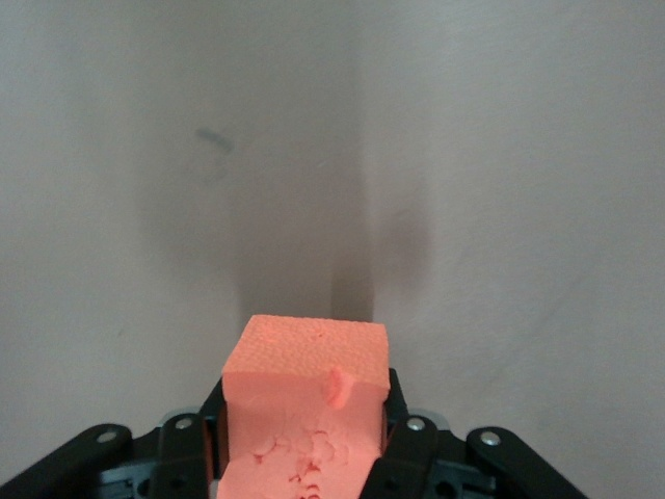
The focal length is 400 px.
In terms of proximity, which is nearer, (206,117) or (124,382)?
(206,117)

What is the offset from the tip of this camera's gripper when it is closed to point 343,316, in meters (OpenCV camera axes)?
(0.014, -0.030, 0.041)

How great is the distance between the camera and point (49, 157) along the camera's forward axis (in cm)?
21.3

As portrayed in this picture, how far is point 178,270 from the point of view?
0.699 feet

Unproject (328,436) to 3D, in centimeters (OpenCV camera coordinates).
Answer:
(-0.2, 5.9, 13.1)

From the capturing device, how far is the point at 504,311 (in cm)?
19.5

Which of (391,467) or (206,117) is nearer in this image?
(391,467)

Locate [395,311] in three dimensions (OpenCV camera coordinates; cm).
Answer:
(3.0, 2.9, 20.1)

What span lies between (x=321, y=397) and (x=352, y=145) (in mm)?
118

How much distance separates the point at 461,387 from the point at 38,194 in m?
0.247

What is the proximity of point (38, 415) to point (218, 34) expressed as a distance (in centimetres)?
23.9

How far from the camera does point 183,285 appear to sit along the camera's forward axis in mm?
214

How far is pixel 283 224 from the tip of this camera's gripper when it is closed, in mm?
88

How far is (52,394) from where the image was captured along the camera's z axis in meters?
0.235

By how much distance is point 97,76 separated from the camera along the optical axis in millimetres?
203

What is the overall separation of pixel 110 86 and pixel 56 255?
0.316 ft

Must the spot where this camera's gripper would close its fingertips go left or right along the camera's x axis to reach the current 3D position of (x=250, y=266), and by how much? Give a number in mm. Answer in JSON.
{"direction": "left", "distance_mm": 33}

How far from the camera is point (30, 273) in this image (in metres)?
0.225

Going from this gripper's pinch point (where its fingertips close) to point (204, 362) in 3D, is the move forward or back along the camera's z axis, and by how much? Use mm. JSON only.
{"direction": "forward", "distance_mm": 54}

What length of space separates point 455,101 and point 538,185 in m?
0.054

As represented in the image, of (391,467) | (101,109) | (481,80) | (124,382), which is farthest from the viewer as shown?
(124,382)

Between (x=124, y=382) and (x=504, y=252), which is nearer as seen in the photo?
(x=504, y=252)

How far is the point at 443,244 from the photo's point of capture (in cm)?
19.4

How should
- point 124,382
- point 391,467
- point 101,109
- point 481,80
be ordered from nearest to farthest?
point 391,467 → point 481,80 → point 101,109 → point 124,382

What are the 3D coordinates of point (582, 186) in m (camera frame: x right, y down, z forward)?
(0.112, -0.031, 0.182)

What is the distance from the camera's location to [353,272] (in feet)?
0.661

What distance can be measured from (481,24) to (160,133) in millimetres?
161
